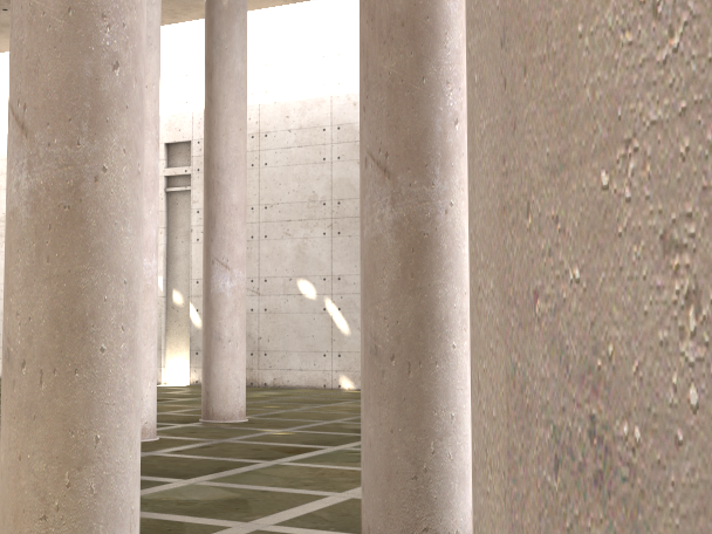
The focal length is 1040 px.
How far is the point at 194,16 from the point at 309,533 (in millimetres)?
23046

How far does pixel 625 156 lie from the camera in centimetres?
116

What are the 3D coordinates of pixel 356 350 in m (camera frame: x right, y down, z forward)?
(0.00, 2.28, 28.47)

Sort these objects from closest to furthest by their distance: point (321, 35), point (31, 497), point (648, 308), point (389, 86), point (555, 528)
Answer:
point (648, 308)
point (555, 528)
point (31, 497)
point (389, 86)
point (321, 35)

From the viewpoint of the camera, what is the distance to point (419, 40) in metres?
7.44

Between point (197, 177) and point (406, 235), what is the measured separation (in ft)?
79.5

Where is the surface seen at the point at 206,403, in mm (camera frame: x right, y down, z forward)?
(-2670, 2438, 18461)

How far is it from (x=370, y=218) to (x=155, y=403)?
876 cm

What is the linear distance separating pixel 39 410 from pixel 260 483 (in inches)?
228

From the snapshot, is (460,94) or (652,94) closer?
(652,94)

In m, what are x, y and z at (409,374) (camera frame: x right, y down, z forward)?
(0.37, 0.74, 7.30)

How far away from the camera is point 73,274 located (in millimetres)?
5601

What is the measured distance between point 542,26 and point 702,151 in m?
0.26

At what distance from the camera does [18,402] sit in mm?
5606

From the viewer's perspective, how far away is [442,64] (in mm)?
7474

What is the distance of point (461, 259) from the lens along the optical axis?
7.51m

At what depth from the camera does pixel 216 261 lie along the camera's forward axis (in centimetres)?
1853

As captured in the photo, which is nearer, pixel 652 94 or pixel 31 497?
pixel 652 94

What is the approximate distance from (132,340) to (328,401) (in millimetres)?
18513

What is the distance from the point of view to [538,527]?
1.24 metres

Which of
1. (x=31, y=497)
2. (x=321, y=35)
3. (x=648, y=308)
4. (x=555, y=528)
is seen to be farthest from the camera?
(x=321, y=35)

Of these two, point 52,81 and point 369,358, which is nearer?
point 52,81

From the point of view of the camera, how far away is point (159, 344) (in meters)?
31.1
